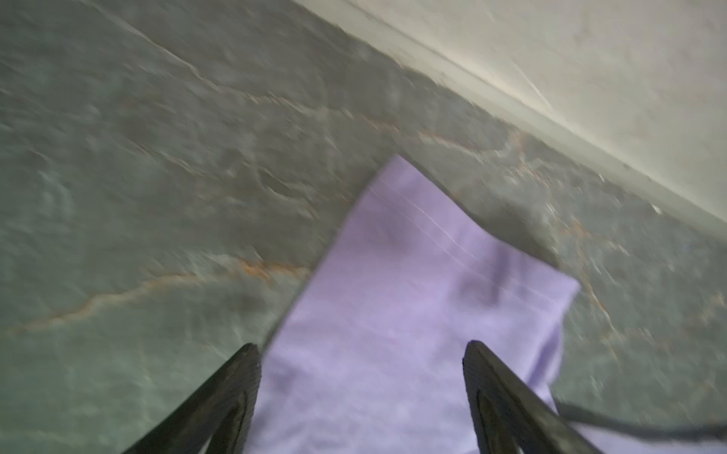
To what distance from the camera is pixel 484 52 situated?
0.15 metres

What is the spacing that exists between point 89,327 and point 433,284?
0.480 feet

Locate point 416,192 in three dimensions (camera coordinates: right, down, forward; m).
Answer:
(0.028, -0.013, 0.135)

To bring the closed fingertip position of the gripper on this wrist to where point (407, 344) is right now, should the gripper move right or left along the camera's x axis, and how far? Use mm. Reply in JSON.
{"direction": "right", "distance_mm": 24}

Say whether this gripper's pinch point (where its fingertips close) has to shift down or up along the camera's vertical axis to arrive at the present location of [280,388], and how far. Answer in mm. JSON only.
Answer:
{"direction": "down", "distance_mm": 20}

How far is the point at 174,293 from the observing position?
103mm

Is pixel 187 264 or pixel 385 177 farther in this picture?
pixel 385 177

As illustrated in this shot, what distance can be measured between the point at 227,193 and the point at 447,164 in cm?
11.1

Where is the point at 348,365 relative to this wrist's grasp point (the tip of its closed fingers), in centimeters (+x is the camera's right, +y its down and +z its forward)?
(-0.6, 1.6, 2.8)

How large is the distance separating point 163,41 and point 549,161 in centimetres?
21.3

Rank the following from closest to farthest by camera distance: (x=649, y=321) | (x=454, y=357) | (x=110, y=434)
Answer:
(x=110, y=434)
(x=454, y=357)
(x=649, y=321)

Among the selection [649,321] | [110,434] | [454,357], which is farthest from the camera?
[649,321]

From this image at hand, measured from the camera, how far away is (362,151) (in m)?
0.13

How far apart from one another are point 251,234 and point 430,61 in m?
0.13

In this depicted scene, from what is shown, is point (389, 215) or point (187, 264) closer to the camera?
point (187, 264)

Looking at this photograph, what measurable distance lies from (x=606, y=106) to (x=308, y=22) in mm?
200

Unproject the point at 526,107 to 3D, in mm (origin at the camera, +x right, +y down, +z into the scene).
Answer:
(102, -64, 159)

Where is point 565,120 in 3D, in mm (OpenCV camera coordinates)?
(135, -61, 169)

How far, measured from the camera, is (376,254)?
12.8 centimetres

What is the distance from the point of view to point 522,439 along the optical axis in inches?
2.51

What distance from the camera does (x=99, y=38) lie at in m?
0.10

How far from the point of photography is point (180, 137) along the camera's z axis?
0.345 feet

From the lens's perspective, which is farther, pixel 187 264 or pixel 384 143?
pixel 384 143

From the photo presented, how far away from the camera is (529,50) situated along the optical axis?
154 millimetres

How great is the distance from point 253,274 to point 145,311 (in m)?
0.04

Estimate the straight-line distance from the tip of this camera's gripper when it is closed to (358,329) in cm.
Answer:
3.0

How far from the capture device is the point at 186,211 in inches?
4.13
